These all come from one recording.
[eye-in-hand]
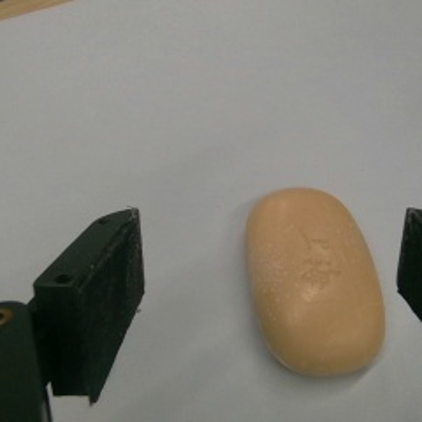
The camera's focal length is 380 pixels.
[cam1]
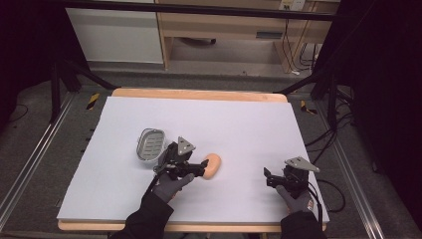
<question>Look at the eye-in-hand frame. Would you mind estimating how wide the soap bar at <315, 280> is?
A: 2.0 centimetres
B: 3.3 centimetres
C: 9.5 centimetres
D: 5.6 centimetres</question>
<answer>D</answer>
